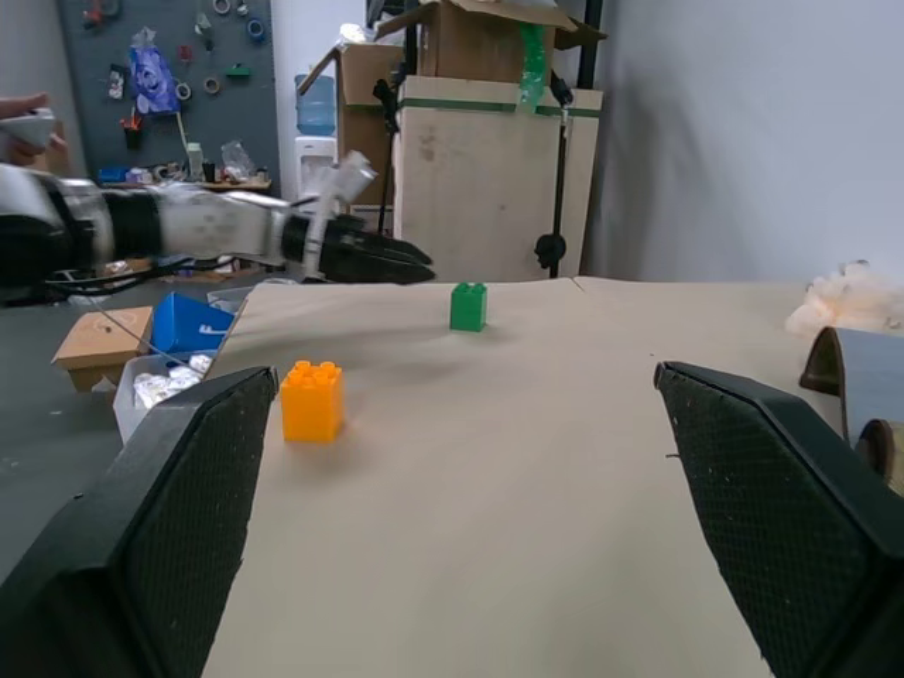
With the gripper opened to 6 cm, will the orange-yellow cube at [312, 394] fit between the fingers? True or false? True.
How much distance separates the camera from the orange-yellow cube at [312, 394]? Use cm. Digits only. 33.2
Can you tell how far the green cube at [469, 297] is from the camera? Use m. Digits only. 0.537
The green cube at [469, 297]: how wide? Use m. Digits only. 0.034
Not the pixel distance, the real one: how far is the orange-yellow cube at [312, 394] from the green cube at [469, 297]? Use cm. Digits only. 24.0
